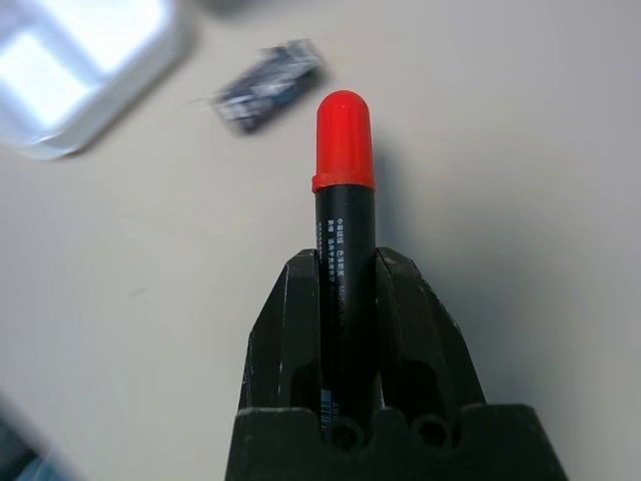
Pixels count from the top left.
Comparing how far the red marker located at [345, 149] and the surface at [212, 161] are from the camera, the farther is the surface at [212, 161].
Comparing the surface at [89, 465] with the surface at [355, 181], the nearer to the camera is the surface at [355, 181].
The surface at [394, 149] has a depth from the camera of 17.0cm.
